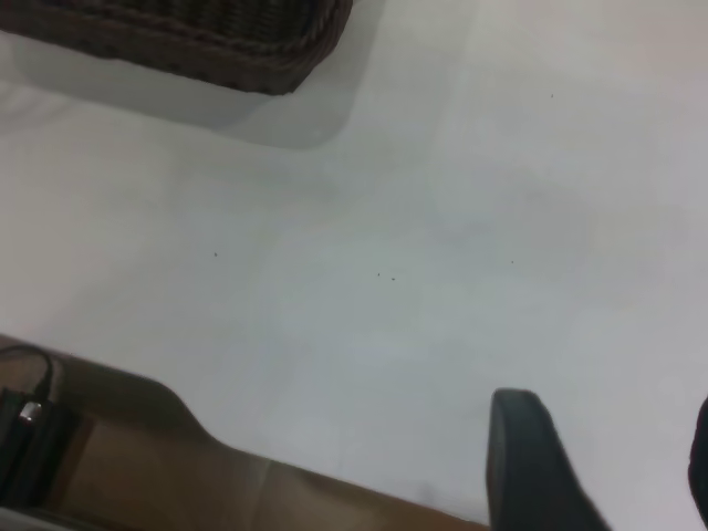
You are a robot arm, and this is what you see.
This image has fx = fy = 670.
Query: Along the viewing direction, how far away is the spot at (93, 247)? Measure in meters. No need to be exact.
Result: ~0.44 m
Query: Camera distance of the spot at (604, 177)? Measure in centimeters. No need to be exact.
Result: ~46 cm
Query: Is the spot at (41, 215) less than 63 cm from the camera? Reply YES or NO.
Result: YES
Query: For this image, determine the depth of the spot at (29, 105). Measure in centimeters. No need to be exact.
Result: ~48 cm
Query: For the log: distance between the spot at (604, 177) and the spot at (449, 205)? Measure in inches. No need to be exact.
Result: ~4 in
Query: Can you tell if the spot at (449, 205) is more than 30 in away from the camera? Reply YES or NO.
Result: NO
